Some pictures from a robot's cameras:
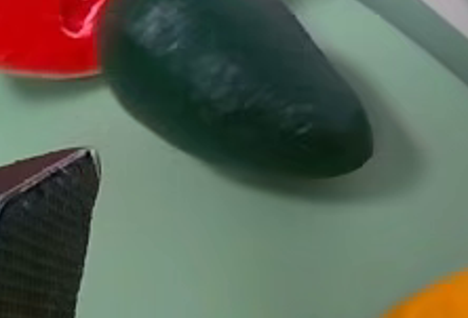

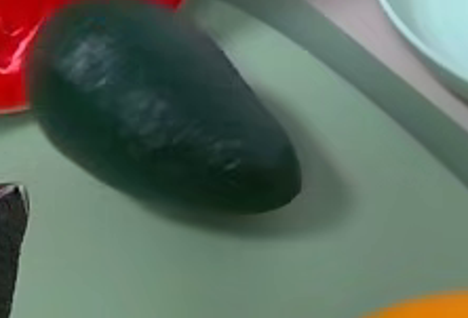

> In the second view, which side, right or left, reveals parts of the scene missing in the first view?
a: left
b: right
b: right
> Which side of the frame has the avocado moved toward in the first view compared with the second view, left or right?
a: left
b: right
b: right
